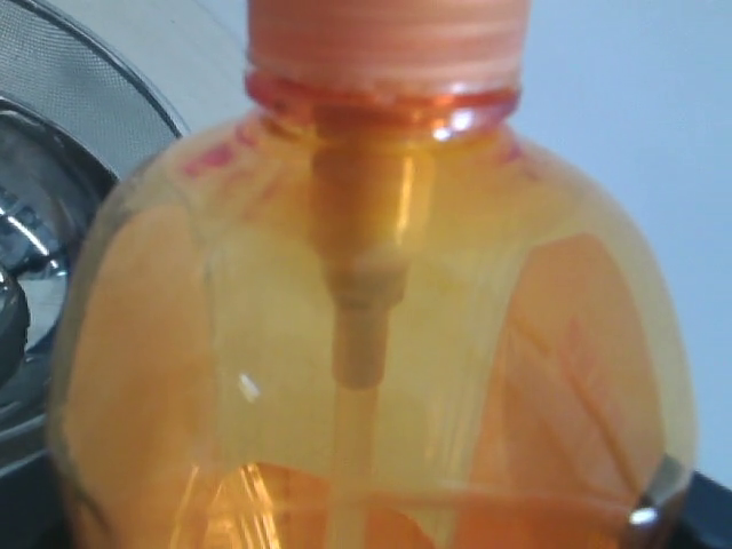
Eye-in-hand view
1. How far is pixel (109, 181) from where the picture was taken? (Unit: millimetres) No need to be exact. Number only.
216
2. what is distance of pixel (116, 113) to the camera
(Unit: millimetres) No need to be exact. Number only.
258
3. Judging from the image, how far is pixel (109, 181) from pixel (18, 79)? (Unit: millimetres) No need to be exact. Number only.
78
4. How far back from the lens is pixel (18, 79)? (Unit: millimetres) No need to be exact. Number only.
247
